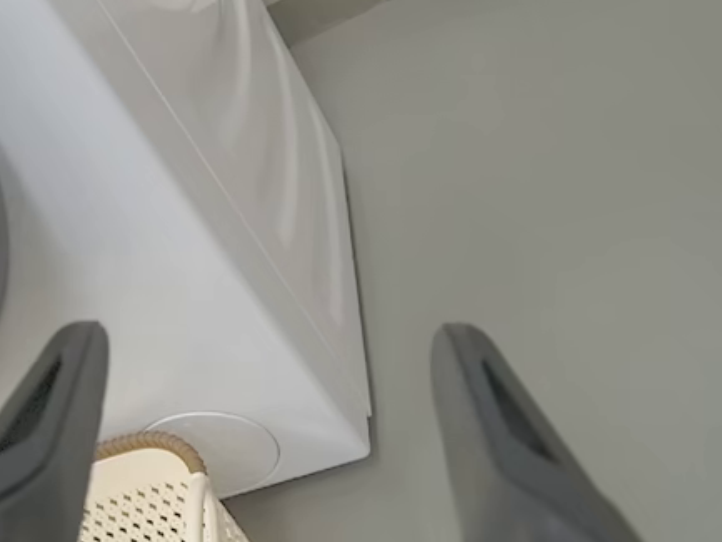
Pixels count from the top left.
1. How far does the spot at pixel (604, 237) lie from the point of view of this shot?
684 mm.
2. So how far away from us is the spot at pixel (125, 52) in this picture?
420 mm.
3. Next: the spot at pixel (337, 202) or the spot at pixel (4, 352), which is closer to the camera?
The spot at pixel (4, 352).
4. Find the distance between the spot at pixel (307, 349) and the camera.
542 mm.
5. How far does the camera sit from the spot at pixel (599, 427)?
577 mm.
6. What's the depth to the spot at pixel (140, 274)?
475 mm.
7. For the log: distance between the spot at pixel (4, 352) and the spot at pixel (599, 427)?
396 mm.
